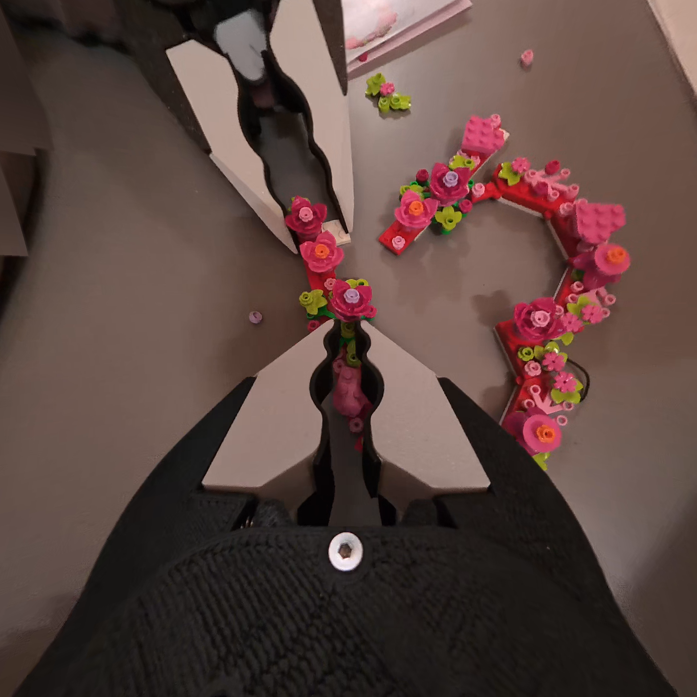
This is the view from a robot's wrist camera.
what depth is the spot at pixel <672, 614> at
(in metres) 0.133 metres.
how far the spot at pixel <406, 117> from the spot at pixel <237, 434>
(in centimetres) 23.4 centimetres.
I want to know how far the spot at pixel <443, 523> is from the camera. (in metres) 0.061 metres.
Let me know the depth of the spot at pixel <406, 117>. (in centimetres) 20.4 centimetres.
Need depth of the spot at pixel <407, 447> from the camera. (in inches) 2.9 inches.
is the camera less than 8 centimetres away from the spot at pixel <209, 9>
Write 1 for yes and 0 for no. 0
